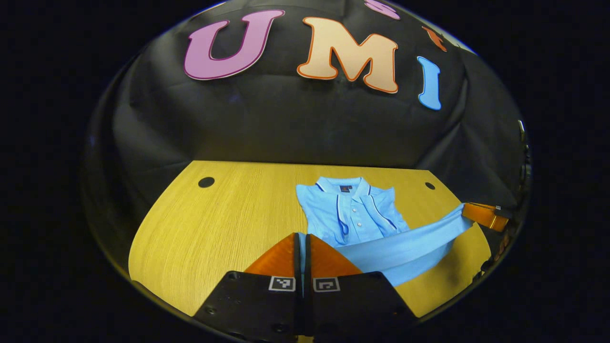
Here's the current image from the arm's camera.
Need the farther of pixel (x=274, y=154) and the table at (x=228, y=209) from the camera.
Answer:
pixel (x=274, y=154)
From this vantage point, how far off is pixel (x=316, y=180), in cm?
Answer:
~44.4 cm
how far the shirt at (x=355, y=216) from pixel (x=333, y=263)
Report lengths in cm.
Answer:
~25.1 cm
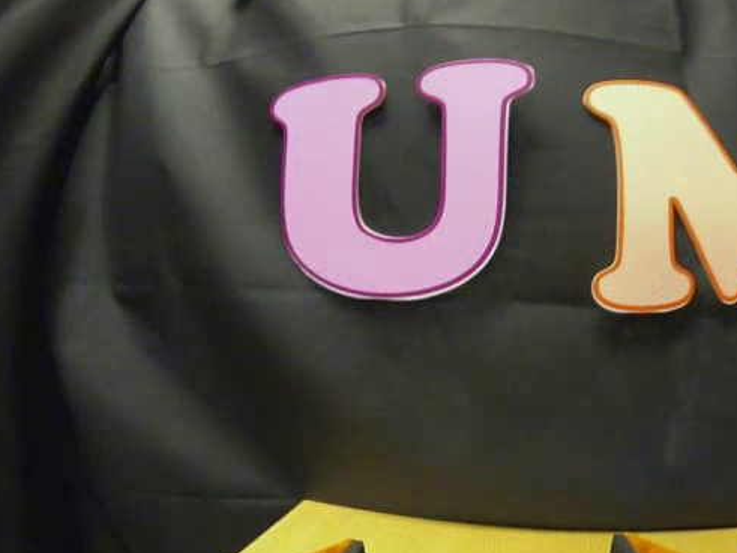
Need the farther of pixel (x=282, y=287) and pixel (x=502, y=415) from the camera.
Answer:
pixel (x=282, y=287)
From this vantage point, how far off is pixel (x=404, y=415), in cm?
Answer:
~51.7 cm
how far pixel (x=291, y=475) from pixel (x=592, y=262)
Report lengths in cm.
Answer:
~48.0 cm
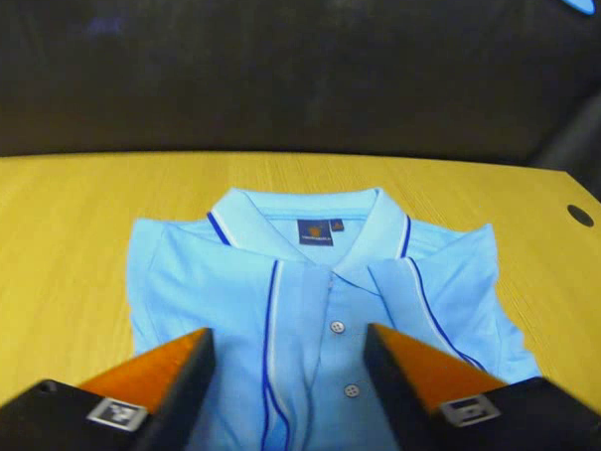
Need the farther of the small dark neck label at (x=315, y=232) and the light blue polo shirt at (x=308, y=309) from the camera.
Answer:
the small dark neck label
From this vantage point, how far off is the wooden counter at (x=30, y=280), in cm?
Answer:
~16.2 cm
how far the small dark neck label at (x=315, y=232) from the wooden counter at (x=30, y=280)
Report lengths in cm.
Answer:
~22.0 cm
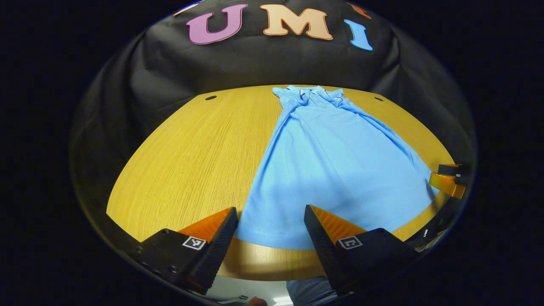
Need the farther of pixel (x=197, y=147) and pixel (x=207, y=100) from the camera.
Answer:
pixel (x=207, y=100)
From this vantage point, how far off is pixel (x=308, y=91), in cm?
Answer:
~43.4 cm
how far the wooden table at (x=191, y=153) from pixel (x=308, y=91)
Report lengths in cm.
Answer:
~44.0 cm
